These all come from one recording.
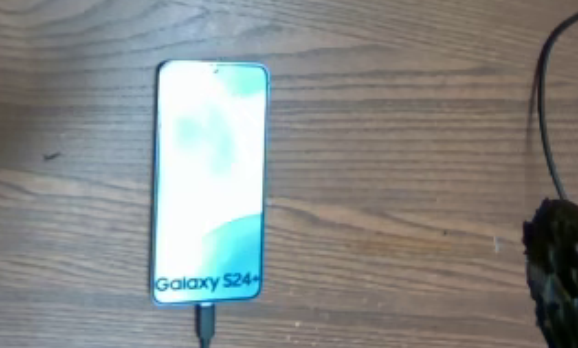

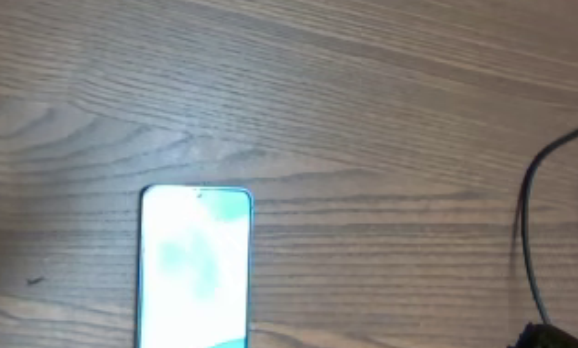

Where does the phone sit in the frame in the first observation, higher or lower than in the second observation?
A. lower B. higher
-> B.
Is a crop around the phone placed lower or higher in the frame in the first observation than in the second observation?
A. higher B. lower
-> A.
